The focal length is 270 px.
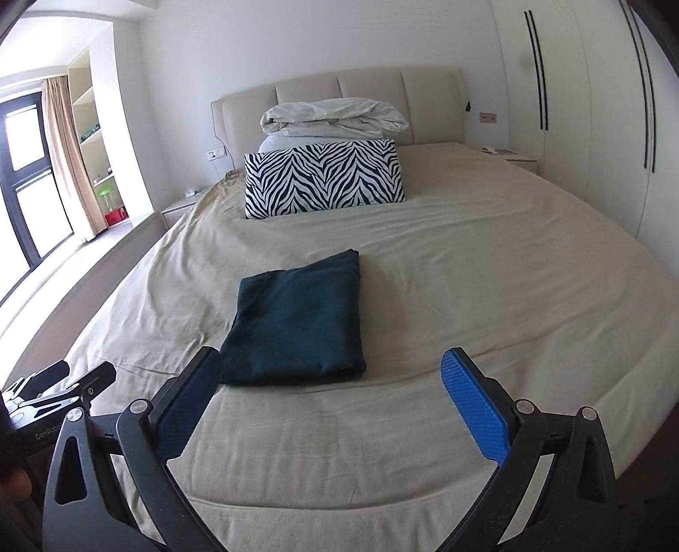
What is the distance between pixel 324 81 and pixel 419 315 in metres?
1.876

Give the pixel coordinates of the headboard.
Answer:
(339,93)

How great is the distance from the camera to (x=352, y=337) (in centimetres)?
39.5

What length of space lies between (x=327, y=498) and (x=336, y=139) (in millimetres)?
1144

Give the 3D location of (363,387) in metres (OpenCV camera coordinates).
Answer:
(0.036, 0.158, 0.361)

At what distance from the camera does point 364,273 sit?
0.582 meters

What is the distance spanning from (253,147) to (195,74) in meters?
0.968

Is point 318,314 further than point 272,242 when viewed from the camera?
No

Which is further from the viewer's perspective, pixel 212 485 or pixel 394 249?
pixel 394 249

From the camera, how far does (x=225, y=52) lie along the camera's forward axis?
147.7 cm

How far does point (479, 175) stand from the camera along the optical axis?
1035 millimetres

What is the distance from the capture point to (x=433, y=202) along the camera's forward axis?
0.855 metres

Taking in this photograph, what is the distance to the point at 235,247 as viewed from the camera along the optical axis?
0.790 m

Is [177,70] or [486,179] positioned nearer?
[486,179]

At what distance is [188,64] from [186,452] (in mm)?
2636

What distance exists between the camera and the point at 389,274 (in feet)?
1.854

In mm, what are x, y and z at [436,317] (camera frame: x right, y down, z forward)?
(170, 72, 443)

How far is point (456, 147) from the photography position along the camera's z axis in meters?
1.567
